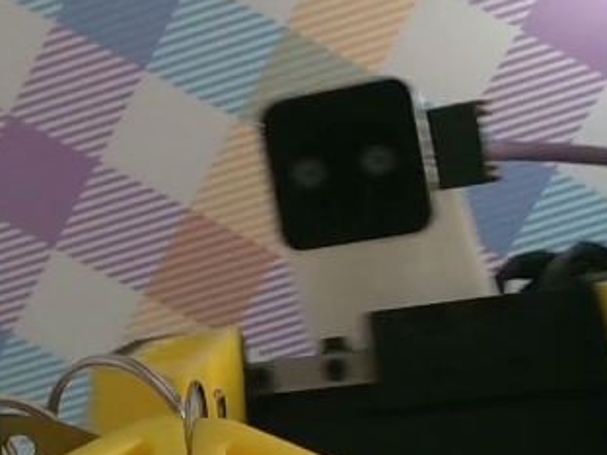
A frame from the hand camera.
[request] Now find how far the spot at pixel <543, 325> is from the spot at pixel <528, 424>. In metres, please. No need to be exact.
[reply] 0.02 m
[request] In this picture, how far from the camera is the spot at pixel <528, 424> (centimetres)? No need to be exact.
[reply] 18 cm
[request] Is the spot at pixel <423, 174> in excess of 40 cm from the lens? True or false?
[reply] false
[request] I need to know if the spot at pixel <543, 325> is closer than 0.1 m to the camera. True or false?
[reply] false
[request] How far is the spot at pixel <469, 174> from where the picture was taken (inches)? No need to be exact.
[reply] 8 in
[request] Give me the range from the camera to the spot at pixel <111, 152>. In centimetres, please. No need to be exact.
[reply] 64 cm
